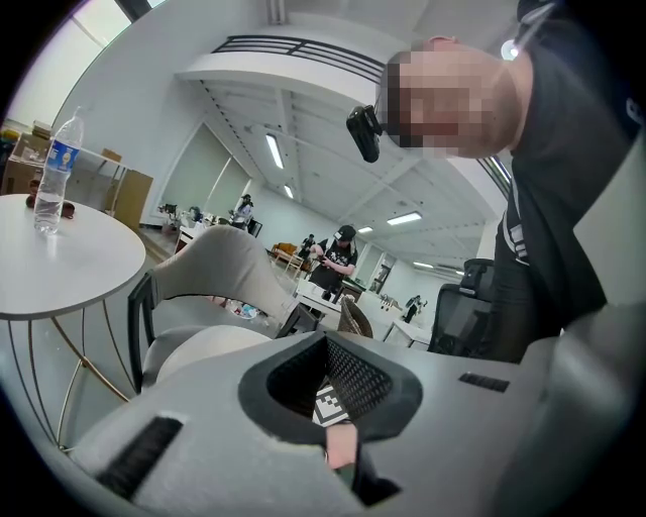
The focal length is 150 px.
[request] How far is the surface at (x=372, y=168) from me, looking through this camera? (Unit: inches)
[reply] Approx. 96.1in.
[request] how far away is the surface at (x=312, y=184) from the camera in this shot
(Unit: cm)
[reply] Approx. 432.5cm.
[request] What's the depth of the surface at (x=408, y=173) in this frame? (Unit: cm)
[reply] Approx. 207.4cm.
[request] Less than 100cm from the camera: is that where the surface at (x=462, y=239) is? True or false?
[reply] False.
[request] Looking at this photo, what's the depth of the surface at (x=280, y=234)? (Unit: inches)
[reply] Approx. 189.0in.
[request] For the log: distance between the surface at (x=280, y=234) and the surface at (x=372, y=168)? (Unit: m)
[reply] Approx. 3.398m.
